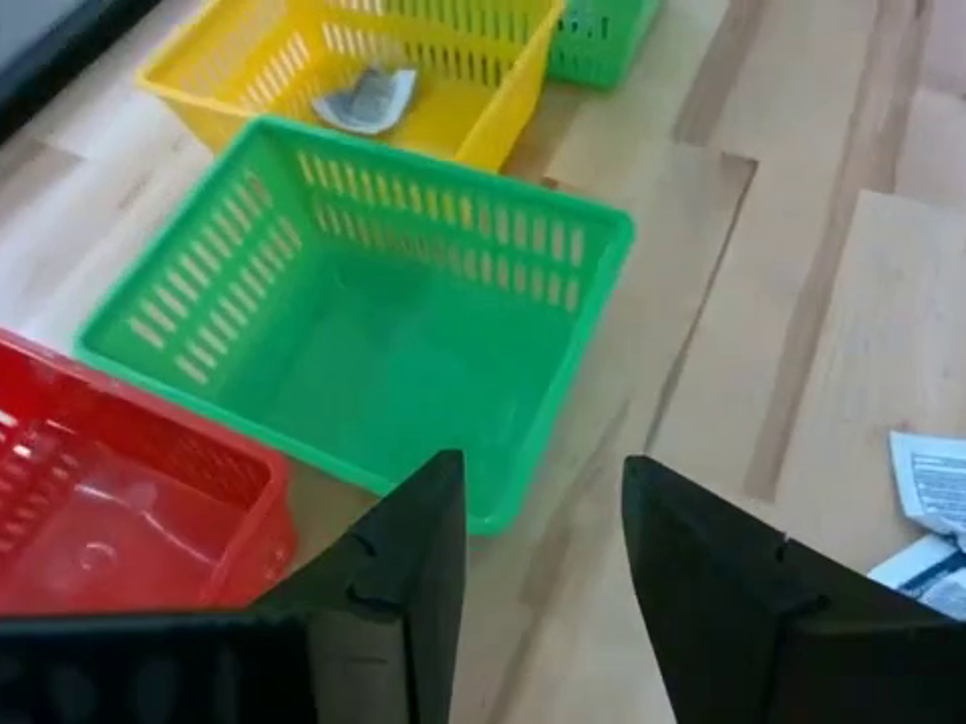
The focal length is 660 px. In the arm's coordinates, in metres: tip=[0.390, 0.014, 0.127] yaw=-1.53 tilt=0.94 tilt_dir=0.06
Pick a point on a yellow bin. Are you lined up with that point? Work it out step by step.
Yellow bin: pixel (264, 53)
Spot straight below the gripper: (533, 657)
Gap right in the image ≈ -0.143 m
Gap up in the image ≈ 0.311 m
Image right, in the arm's axes = (cos(yaw), sin(yaw)) = (cos(-1.53), sin(-1.53)) = (0.041, -0.999)
Image up, in the arm's axes = (-sin(yaw), cos(yaw)) = (0.999, 0.041)
Move = gap right × image right + gap up × image up = -0.143 × (0.041, -0.999) + 0.311 × (0.999, 0.041) = (0.305, 0.156) m
Goal = tip + move = (0.390, 0.014) + (0.305, 0.156) = (0.695, 0.170) m
Length of the move = √(0.305² + 0.156²) = 0.343 m
Lined up (within 0.02 m)? 0.343 ≥ 0.02, so no
